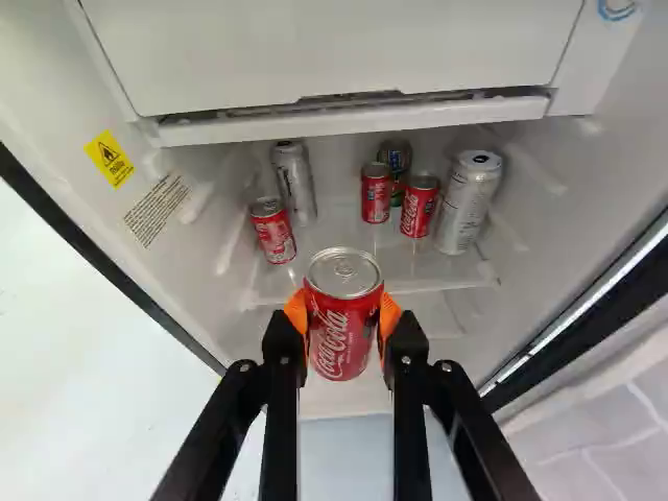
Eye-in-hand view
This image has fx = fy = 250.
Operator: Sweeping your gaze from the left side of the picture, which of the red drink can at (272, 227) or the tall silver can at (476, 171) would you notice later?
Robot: The tall silver can
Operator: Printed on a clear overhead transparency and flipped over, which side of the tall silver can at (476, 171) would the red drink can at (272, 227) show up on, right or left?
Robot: Right
